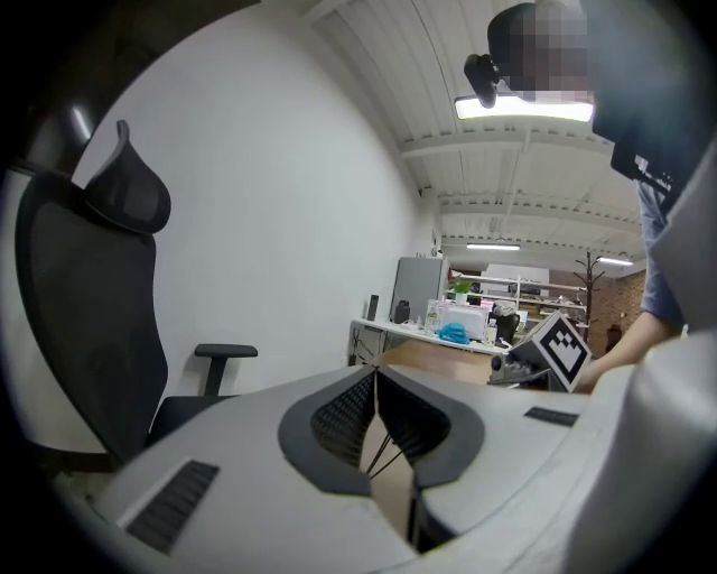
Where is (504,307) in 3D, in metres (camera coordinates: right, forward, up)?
(1.748, 1.861, -0.349)

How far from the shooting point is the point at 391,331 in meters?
1.119

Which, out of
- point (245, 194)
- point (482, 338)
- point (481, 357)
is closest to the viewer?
point (245, 194)

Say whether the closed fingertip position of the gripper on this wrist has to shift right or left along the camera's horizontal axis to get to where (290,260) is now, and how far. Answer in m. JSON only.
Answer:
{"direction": "left", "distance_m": 0.413}

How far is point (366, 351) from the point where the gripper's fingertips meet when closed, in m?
1.364

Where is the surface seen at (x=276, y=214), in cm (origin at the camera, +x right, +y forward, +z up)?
(-44.1, 69.3, 31.0)

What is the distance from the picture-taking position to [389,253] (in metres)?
1.703

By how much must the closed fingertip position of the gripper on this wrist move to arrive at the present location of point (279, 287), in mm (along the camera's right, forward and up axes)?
(-455, 652, 23)

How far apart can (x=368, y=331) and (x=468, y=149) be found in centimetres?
210.7

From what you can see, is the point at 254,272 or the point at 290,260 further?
the point at 290,260

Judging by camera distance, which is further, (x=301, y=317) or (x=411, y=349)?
(x=301, y=317)

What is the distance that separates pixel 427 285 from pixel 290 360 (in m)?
1.409

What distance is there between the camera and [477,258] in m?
3.928

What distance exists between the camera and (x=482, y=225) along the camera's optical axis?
3.107 metres

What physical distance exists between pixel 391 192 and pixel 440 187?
1.300 metres

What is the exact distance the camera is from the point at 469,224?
10.513 ft

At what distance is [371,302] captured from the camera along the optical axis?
137.2 cm

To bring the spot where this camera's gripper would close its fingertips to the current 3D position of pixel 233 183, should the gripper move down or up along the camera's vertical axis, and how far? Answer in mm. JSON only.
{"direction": "up", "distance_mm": 441}

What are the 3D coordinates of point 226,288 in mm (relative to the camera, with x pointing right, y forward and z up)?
(-571, 548, -30)

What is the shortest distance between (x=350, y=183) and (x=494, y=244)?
3.336 metres

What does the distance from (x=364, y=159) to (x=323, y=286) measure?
1053 millimetres

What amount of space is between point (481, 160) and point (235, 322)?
9.115ft

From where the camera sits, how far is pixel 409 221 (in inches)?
82.37

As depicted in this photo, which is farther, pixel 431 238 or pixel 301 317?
pixel 431 238

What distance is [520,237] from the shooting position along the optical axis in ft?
9.810

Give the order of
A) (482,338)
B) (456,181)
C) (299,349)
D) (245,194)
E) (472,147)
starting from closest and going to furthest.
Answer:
1. (245,194)
2. (299,349)
3. (482,338)
4. (472,147)
5. (456,181)

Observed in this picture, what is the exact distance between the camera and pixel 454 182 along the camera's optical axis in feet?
7.099
